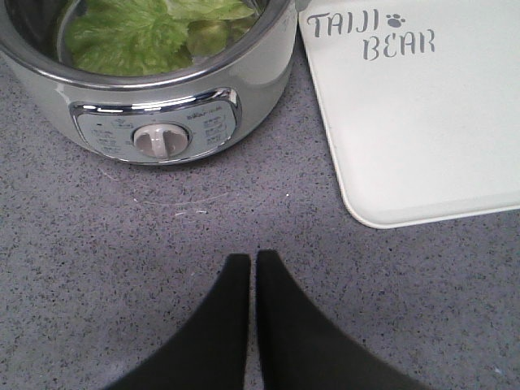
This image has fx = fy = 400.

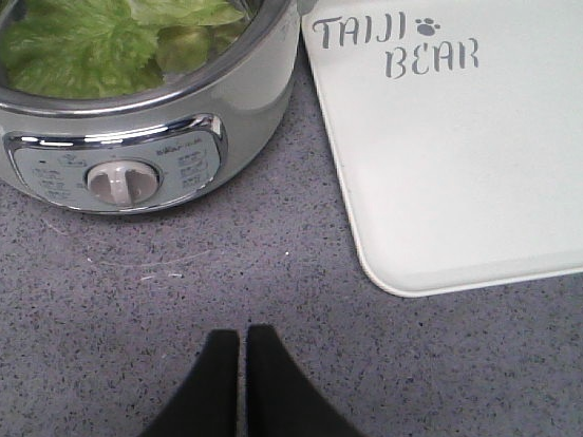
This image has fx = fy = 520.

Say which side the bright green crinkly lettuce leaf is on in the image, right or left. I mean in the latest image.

left

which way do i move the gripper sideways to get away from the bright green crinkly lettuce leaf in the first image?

right

